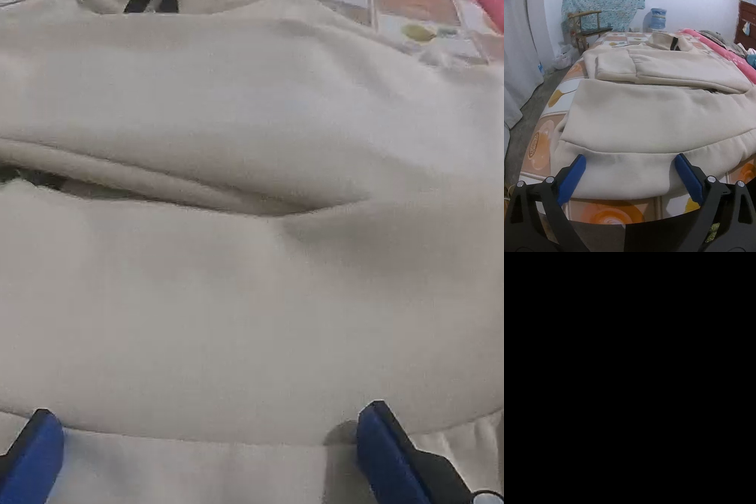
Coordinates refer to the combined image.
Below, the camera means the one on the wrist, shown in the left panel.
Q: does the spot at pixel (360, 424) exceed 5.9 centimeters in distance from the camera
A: yes
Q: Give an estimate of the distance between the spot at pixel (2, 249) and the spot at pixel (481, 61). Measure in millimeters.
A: 367 millimeters
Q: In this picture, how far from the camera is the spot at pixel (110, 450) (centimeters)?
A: 11.0 centimeters
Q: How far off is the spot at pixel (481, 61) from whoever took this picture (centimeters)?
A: 32.6 centimeters
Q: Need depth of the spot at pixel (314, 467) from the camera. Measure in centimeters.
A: 10.6 centimeters
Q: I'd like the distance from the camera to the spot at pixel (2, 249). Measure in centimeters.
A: 15.0 centimeters
